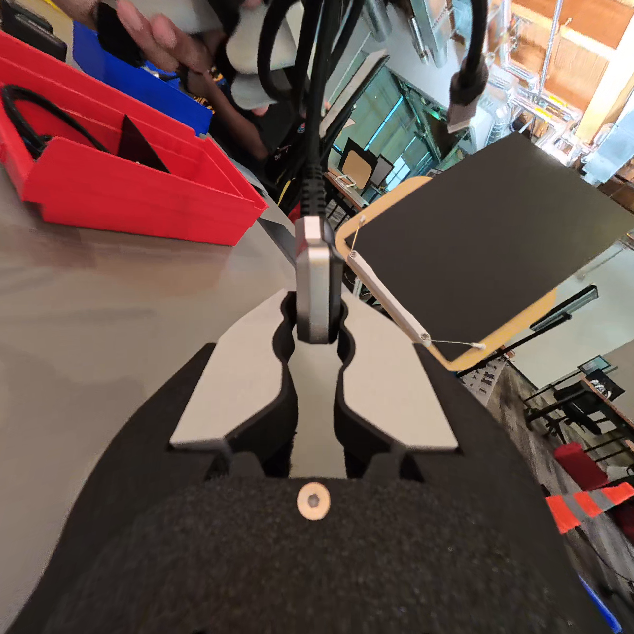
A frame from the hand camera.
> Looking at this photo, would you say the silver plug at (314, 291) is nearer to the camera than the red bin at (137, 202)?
Yes
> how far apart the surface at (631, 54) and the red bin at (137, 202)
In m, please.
Approximately 4.020m
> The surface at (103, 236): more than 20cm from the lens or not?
Yes
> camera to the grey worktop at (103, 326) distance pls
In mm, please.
Approximately 254mm
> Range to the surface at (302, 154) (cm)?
Approximately 136.0cm
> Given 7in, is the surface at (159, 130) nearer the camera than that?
No
